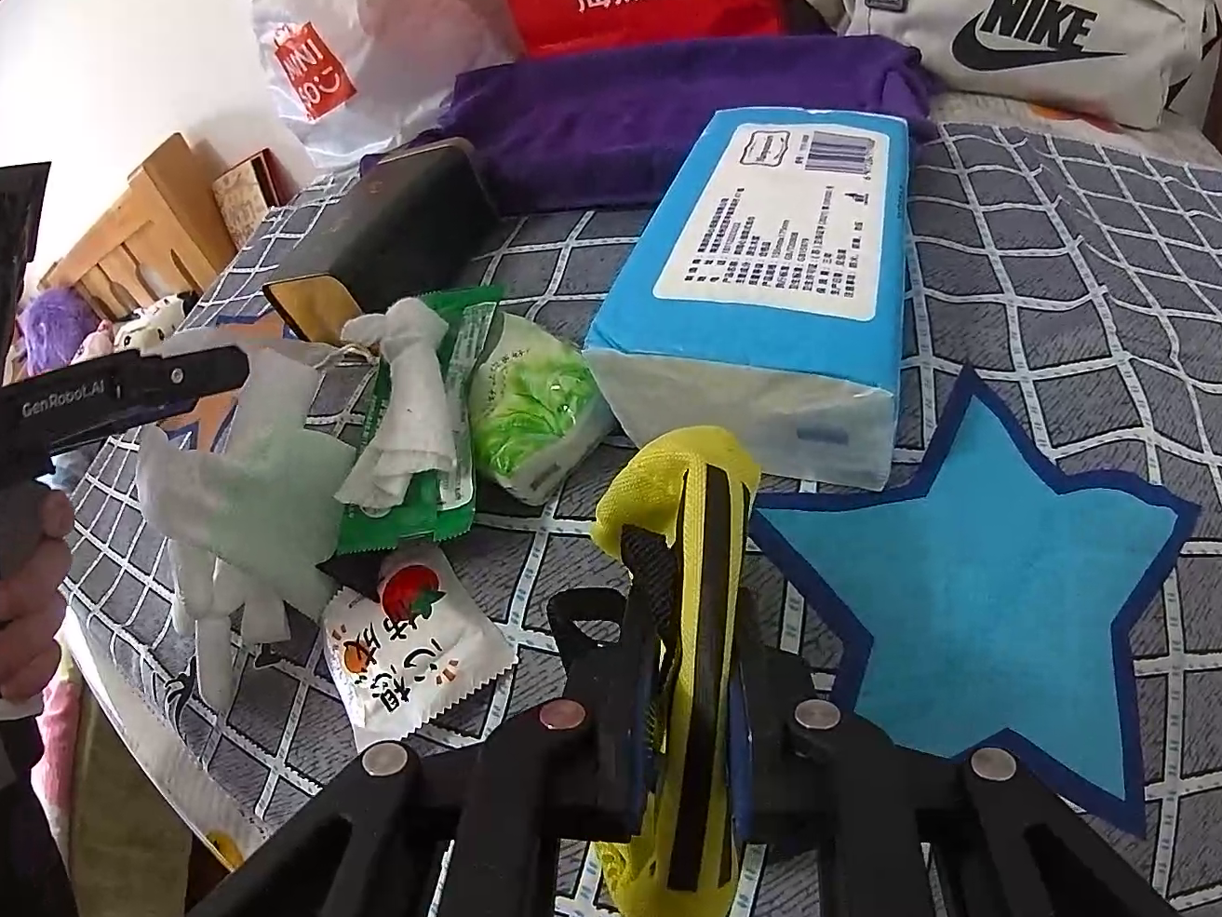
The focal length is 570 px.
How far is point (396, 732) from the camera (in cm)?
15.3
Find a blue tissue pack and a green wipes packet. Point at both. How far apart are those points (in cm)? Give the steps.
Blue tissue pack: pixel (752, 309), depth ≈ 15.3 cm
Green wipes packet: pixel (540, 414), depth ≈ 19.1 cm
Offset across the image ≈ 7.3 cm
Depth offset = 19.1 − 15.3 = 3.8 cm
Total distance = √(offset across the image² + depth offset²) = √(7.3² + 3.8²) = 8.2 cm
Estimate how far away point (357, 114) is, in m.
0.384
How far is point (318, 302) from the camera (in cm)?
23.1
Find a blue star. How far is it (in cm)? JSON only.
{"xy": [985, 590], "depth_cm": 14.9}
